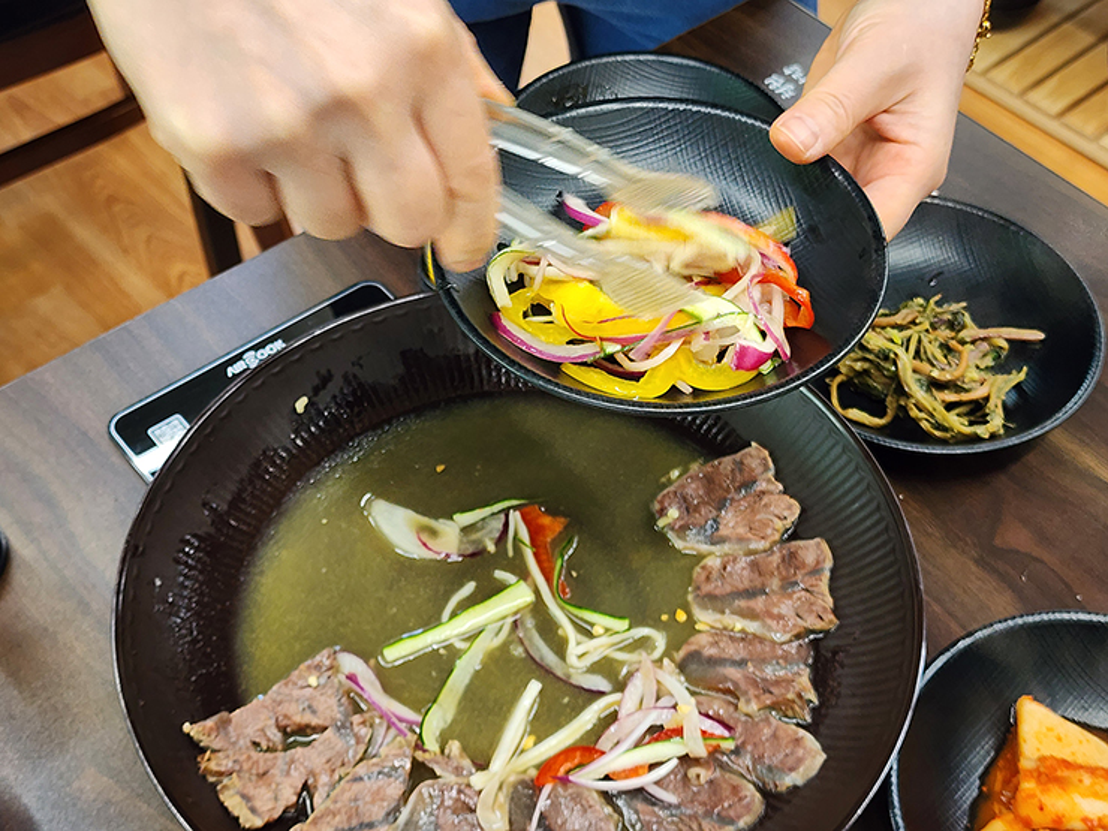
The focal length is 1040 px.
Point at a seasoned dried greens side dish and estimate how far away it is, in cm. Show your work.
Position in the image: (933, 370)
Edge pixels: (839, 366), (1026, 375)
Apparent size = √((1026 − 839)² + (375 − 366)²) = 187 px
Actual size ≈ 9.0 cm
Distance from the camera = focal length × actual size ÷ apparent size = 1040 × 9.0 ÷ 187 = 50.1 cm
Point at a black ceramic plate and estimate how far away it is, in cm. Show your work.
Position in the image: (744, 196)
Edge pixels: (439, 280), (882, 238)
Apparent size = √((882 − 439)² + (280 − 238)²) = 445 px
Actual size ≈ 17.3 cm
Distance from the camera = focal length × actual size ÷ apparent size = 1040 × 17.3 ÷ 445 = 40.4 cm
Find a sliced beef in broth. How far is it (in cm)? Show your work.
Position in the image: (280, 710)
Edge pixels: (199, 744), (342, 685)
Apparent size = √((342 − 199)² + (744 − 685)²) = 155 px
Actual size ≈ 5.8 cm
Distance from the camera = focal length × actual size ÷ apparent size = 1040 × 5.8 ÷ 155 = 38.9 cm
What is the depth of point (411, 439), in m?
0.463
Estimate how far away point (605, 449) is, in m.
0.465
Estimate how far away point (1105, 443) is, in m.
0.477
